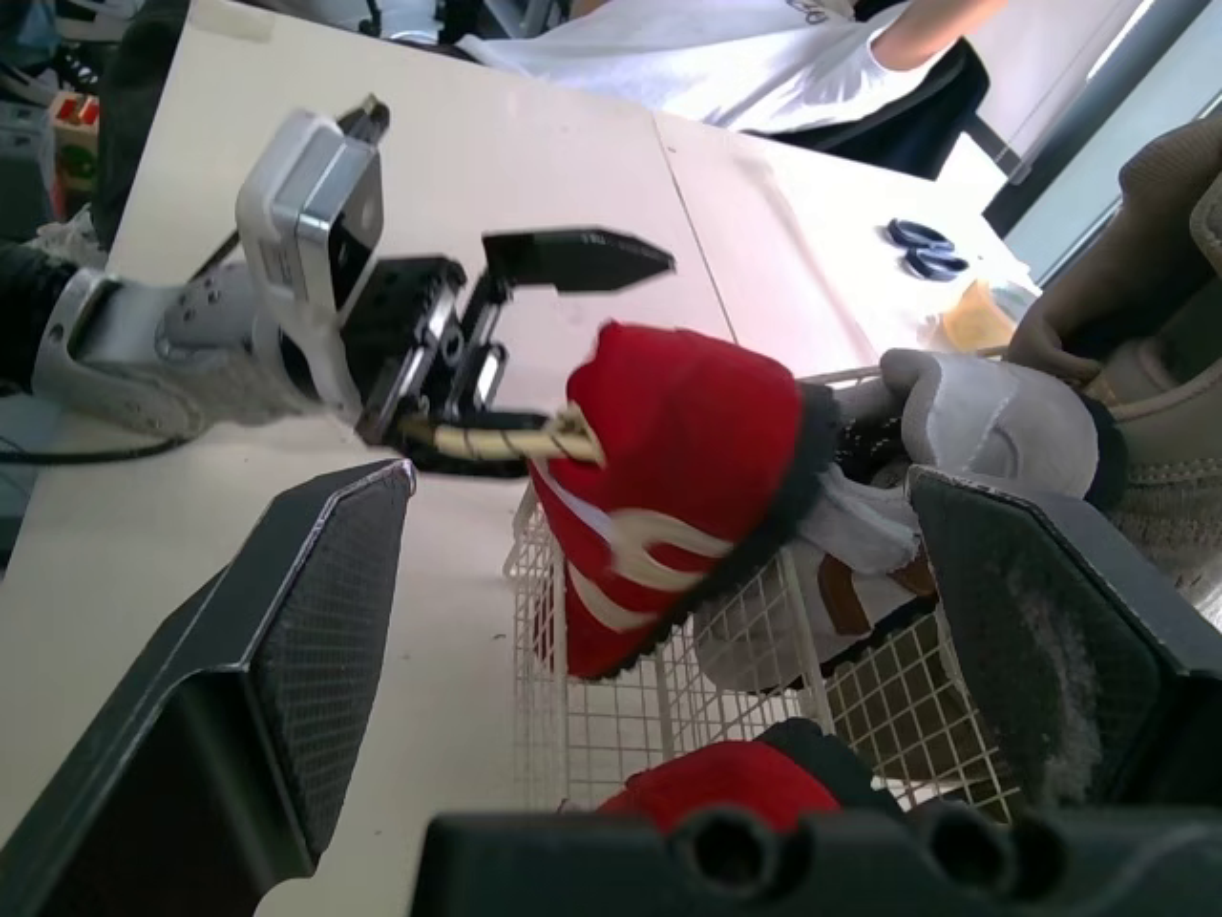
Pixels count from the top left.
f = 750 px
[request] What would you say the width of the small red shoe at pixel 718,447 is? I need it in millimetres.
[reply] The physical width of the small red shoe at pixel 718,447 comes out to 65 millimetres.
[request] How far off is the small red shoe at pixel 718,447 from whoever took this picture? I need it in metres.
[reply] In this image, the depth of the small red shoe at pixel 718,447 is roughly 0.182 metres.
